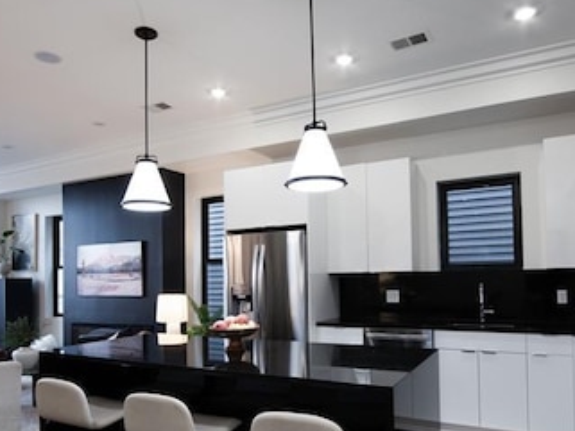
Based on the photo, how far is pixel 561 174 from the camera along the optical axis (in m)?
3.94

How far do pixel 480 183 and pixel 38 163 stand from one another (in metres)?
6.08

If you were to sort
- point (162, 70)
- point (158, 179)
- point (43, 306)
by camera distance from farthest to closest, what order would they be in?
point (43, 306) → point (162, 70) → point (158, 179)

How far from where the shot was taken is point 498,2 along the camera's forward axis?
323 centimetres

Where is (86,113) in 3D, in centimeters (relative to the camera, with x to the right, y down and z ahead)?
(-212, -105, 516)

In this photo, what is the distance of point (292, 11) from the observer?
10.8 feet

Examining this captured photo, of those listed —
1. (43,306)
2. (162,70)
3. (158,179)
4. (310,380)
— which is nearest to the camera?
(310,380)

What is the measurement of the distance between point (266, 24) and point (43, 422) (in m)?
3.03

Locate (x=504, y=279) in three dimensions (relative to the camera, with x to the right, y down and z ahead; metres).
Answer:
(2.00, 0.61, 4.28)

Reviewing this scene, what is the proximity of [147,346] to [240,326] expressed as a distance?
2.50ft

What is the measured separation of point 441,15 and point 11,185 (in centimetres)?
678

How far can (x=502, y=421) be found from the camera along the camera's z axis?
3651 mm

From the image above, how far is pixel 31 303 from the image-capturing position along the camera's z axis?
7.71m

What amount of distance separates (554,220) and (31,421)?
5.16 meters

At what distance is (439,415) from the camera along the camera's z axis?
12.6ft

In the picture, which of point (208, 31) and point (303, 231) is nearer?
point (208, 31)

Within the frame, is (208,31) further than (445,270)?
No

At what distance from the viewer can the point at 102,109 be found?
16.6 feet

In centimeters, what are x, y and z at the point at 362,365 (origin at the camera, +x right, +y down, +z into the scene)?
(37, 74, 222)

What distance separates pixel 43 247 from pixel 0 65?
4706 mm

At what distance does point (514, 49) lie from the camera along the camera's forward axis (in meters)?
3.82

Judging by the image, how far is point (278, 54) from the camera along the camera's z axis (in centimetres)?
389
